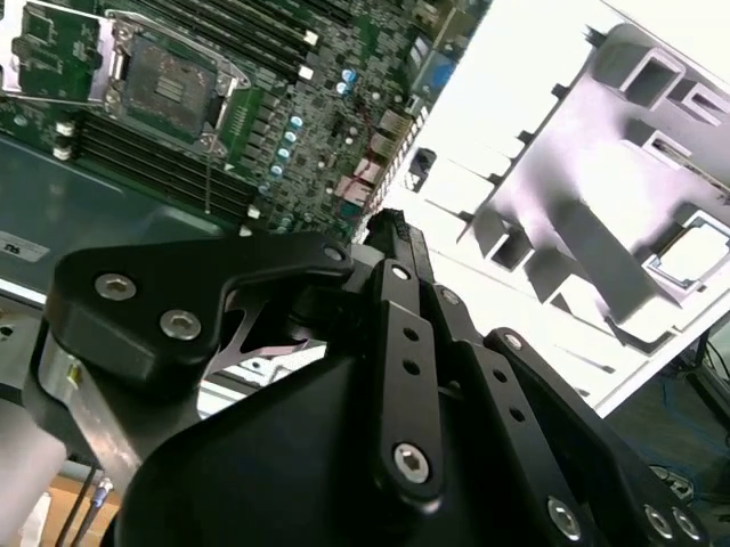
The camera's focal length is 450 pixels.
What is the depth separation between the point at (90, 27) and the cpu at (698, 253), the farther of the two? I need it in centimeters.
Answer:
roughly 6.9cm
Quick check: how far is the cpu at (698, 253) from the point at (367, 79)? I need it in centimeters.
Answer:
roughly 30.9cm
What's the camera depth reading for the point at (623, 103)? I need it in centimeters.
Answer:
roughly 33.0cm
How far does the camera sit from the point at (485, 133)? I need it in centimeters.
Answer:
roughly 35.2cm
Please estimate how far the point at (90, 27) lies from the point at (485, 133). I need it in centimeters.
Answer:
roughly 29.2cm
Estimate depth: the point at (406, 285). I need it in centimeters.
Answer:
roughly 11.9cm
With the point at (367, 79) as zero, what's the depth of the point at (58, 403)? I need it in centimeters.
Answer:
roughly -23.6cm
